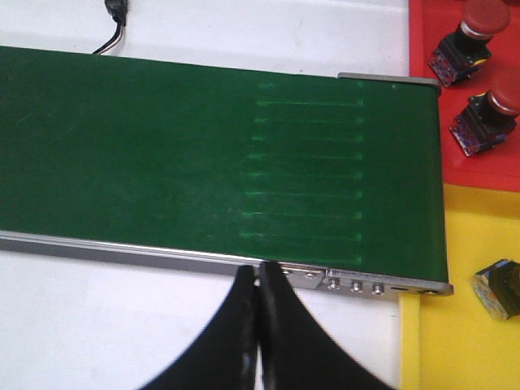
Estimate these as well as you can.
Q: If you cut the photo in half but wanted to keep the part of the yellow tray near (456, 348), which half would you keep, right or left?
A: Right
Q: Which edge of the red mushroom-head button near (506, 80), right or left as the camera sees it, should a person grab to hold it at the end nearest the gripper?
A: Left
